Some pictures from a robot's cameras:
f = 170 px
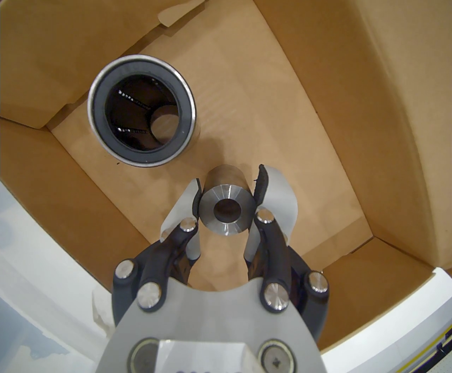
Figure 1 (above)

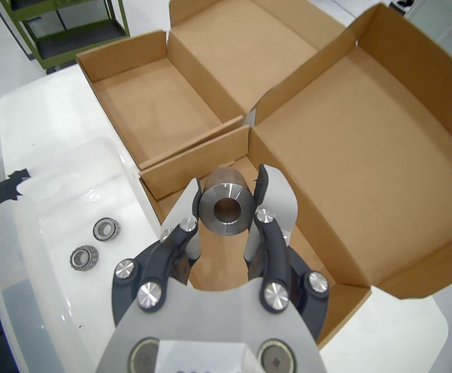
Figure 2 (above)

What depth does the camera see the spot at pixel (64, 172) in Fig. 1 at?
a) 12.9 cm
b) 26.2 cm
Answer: a
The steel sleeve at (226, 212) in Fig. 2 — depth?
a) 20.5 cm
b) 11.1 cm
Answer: b
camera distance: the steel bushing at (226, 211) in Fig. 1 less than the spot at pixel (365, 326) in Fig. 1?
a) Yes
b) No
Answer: a
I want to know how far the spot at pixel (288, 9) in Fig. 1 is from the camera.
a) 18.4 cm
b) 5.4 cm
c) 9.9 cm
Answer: c
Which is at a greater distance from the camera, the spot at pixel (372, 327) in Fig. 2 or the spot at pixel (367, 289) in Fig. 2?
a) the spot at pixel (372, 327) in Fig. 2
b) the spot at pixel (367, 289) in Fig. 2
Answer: a
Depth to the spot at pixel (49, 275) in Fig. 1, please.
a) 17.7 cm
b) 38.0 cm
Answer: a
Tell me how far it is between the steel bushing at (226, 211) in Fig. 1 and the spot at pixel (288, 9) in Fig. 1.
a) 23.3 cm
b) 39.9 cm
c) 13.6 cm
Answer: c
